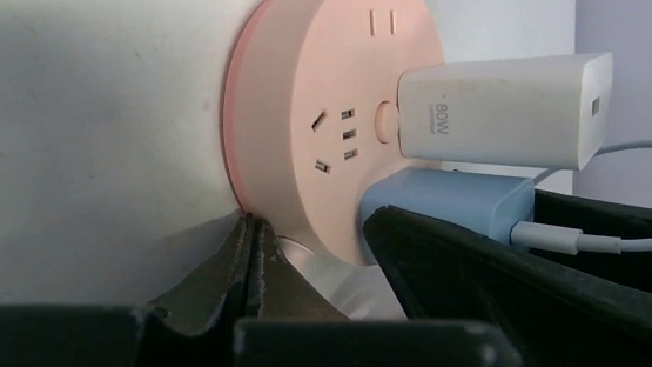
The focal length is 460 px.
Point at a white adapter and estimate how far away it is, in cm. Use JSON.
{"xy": [525, 112], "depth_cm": 13.3}
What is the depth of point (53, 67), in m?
0.106
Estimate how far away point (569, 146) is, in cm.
12.8
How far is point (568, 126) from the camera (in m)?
0.126
